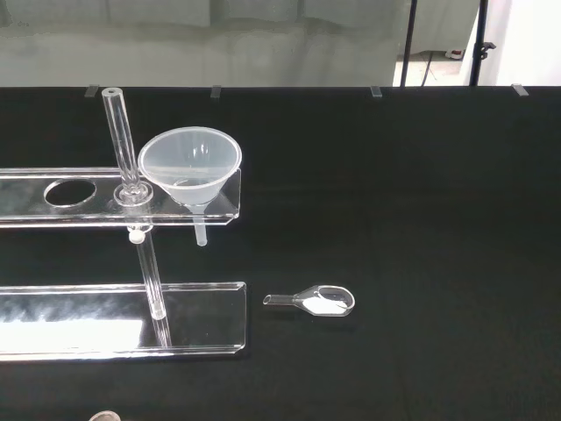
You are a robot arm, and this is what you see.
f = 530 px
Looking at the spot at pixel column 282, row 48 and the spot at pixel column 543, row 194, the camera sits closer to the spot at pixel column 543, row 194.
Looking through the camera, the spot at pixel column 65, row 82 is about 1.37 m away.
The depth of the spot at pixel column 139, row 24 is 1.29 m.
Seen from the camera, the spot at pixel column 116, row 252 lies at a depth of 0.69 m.
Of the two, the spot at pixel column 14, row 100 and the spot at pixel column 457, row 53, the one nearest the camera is the spot at pixel column 14, row 100.
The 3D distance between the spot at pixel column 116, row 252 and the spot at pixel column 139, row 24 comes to 0.79 m.
